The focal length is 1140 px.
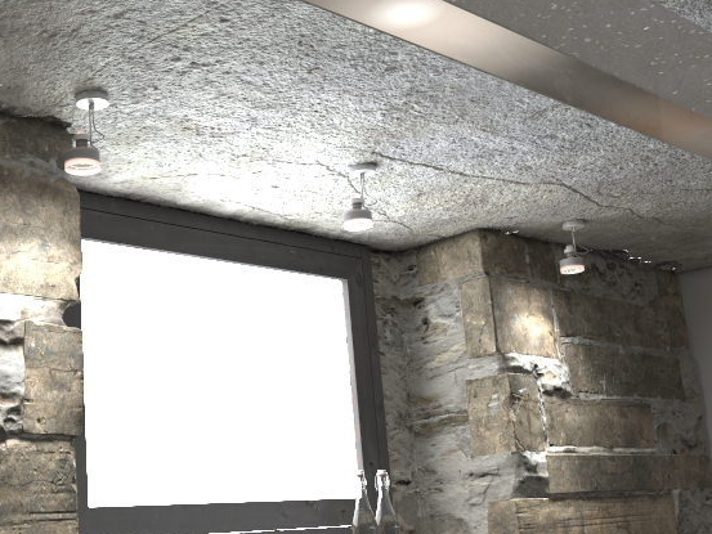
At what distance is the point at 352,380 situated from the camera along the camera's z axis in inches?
145

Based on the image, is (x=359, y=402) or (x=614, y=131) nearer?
(x=614, y=131)

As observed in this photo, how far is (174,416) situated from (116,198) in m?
0.62

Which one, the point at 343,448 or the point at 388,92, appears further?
the point at 343,448

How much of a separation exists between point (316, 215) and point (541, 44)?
2411 mm

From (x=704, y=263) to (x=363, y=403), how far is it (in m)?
1.71

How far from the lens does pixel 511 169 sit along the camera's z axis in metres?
3.18

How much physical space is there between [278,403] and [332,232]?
59 centimetres

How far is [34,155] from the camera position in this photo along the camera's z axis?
8.09ft

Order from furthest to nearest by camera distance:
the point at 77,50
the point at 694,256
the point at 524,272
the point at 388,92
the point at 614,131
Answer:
the point at 694,256, the point at 524,272, the point at 614,131, the point at 388,92, the point at 77,50

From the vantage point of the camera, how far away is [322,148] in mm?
2869

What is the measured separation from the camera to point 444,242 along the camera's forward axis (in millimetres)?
3863

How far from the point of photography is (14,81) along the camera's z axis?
2.28 metres

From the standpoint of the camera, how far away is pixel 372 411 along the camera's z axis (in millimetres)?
3699

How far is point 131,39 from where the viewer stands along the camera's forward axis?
215cm

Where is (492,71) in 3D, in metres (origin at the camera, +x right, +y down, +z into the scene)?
(0.13, -0.19, 1.12)

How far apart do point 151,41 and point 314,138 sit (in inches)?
27.3

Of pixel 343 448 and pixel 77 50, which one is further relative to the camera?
pixel 343 448

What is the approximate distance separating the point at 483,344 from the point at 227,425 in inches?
35.9

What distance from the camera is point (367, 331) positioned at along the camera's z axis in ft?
12.4

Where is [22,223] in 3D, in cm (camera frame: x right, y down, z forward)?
(-72, -10, 241)

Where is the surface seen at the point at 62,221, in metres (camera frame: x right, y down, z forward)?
(-0.65, -0.10, 2.48)

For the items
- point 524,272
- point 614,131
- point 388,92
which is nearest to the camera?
point 388,92
